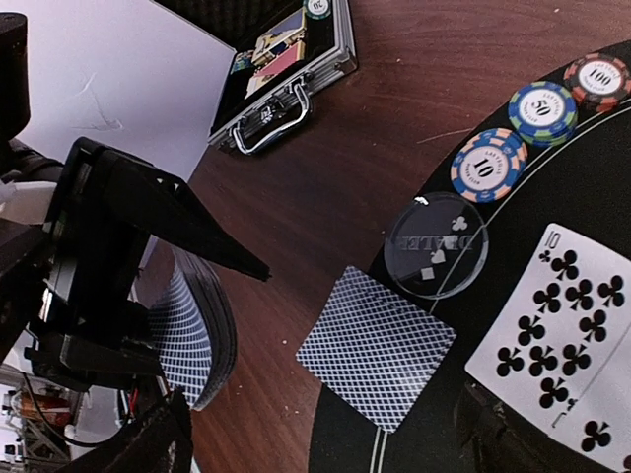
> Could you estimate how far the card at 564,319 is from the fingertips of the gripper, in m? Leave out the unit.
0.113
